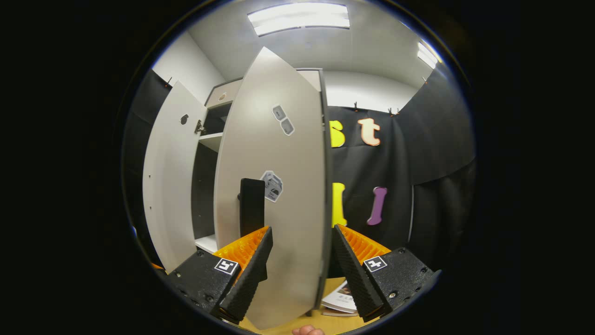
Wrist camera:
**What's the camera's distance to pixel column 358, row 235? I need it in m.**
0.115 metres

**Depth to pixel column 366, row 174, please. I need it in m.**
0.735 metres

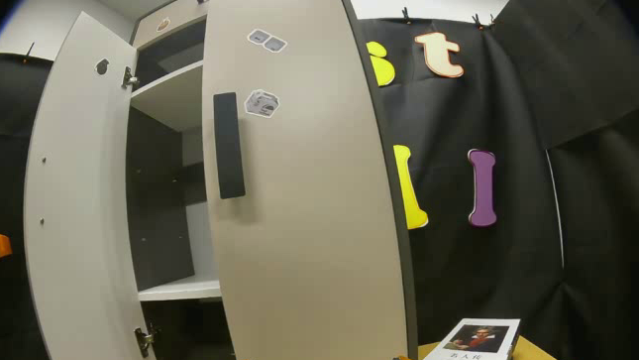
**What's the camera's distance to pixel column 345, row 237? I need it in m.**
0.330 metres

**Depth to pixel column 82, row 174, please. I need it in m.**
0.368 metres

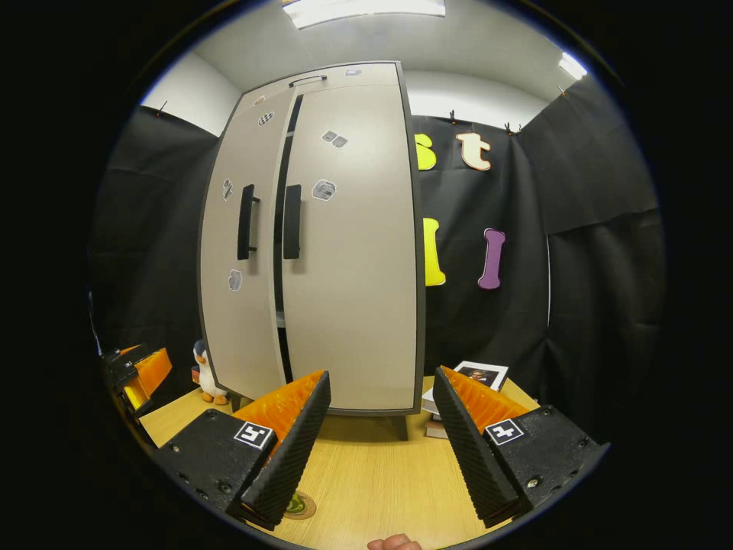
**What's the camera's distance to pixel column 322, row 435? I need it in m.**
0.401 metres

**Depth to pixel column 497, row 362, please. I need it in m.**
0.813 metres

